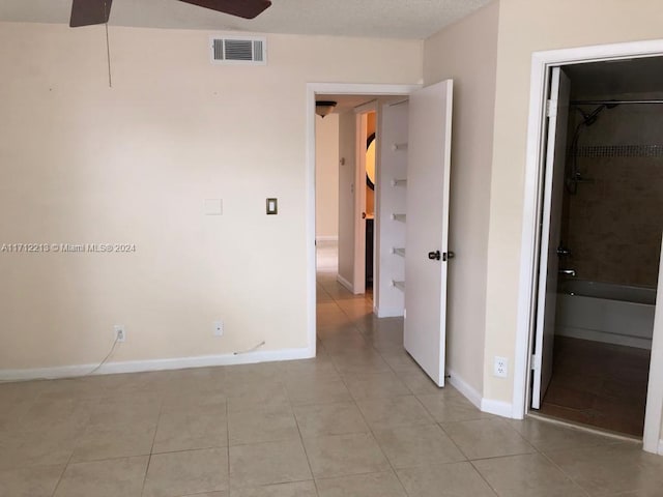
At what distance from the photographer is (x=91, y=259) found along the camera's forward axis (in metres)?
3.57

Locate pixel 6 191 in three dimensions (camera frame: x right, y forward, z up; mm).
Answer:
(-2148, 3396, 380)

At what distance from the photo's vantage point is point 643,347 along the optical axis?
4.24 m

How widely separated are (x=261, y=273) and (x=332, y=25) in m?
1.80

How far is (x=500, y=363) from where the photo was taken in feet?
9.95

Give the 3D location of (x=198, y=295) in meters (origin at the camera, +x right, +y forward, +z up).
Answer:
(-0.97, 3.76, -0.34)

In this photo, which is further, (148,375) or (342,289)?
(342,289)

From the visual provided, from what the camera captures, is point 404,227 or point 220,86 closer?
point 220,86

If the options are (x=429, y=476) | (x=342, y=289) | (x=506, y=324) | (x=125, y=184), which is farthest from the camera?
(x=342, y=289)

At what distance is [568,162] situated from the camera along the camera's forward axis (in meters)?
5.03

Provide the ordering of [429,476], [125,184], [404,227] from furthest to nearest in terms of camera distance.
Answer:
[404,227], [125,184], [429,476]

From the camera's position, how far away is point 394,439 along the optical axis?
110 inches

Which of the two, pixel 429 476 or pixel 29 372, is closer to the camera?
pixel 429 476

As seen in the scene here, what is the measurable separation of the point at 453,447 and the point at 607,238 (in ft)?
10.7

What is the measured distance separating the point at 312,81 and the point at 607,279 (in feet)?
11.3

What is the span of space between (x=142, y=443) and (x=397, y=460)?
4.44 feet

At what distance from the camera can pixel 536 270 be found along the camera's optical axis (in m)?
2.92

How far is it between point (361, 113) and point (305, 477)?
405 cm

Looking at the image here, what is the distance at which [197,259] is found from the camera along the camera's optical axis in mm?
3717

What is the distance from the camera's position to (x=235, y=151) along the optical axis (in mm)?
3666

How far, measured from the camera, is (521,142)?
2.81m

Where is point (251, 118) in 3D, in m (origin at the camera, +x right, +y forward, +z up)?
(-0.57, 3.65, 0.92)

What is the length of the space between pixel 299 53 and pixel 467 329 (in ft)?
7.33
